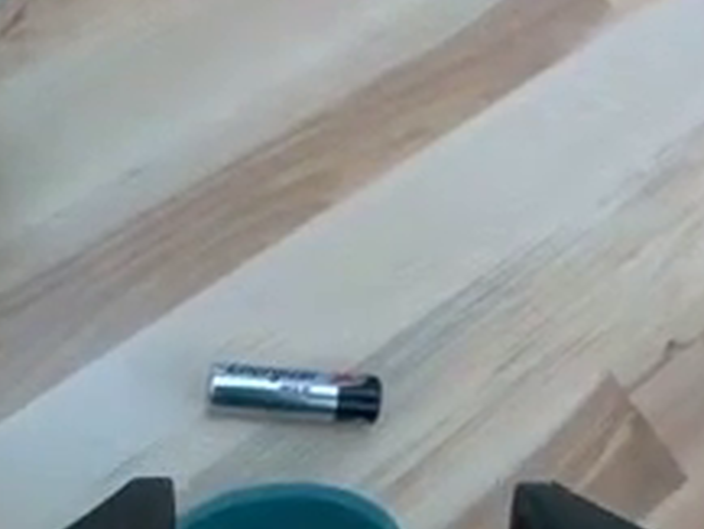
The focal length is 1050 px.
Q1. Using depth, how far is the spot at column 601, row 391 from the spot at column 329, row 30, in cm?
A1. It comes to 14.4cm.

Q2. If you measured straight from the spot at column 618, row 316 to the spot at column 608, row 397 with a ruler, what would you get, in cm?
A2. 2.7cm or so.

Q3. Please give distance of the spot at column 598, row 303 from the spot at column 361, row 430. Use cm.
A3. It comes to 8.9cm.

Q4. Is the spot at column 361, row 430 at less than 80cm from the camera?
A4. yep

